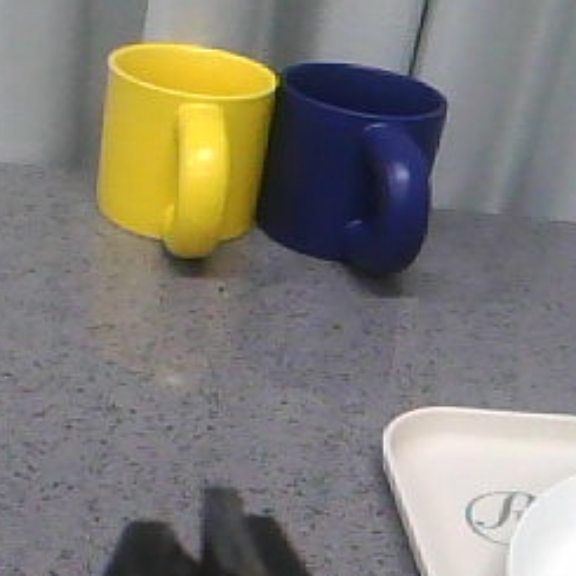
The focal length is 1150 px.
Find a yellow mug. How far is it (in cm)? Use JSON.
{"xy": [184, 104], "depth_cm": 56.0}
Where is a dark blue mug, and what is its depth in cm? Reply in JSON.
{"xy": [346, 196], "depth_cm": 58.3}
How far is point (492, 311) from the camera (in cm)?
57.5
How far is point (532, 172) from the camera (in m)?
0.700
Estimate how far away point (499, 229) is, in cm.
67.1
